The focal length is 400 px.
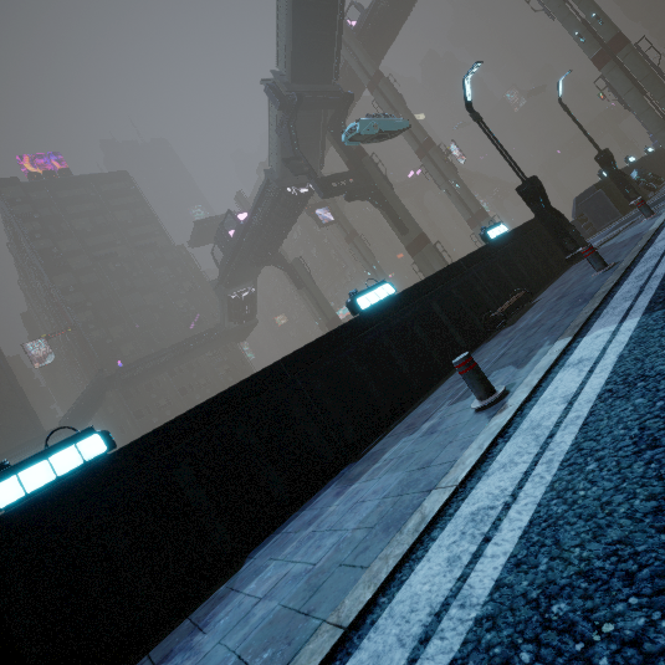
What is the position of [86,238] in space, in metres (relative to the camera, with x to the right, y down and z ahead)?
(-36.69, -14.28, 60.93)

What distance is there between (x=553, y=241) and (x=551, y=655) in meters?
14.0

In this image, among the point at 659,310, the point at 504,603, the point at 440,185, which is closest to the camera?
the point at 504,603

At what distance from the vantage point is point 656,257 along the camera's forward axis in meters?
5.76

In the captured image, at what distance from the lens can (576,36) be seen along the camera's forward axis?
27406mm

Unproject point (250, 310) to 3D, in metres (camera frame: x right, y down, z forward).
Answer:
(-10.16, -2.90, 50.34)

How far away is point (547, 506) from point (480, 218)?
40.3 meters

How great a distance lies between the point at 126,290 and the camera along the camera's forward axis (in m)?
58.0

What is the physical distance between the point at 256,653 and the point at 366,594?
929mm

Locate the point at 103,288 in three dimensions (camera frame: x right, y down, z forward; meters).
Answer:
(-32.53, -6.35, 58.34)

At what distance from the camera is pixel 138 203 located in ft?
217

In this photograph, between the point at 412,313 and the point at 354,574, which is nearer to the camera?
the point at 354,574

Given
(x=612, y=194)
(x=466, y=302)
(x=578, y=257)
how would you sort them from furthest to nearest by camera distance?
1. (x=612, y=194)
2. (x=578, y=257)
3. (x=466, y=302)

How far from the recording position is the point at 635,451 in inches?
80.8

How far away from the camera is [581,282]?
318 inches

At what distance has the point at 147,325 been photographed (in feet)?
188

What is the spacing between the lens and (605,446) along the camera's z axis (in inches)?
89.2

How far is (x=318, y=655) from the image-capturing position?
88.0 inches

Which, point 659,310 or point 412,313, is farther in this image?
point 412,313

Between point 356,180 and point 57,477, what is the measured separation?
30.2 m

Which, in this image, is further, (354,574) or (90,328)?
(90,328)

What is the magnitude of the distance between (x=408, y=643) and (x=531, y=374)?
3.26 m

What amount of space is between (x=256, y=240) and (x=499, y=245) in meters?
31.4
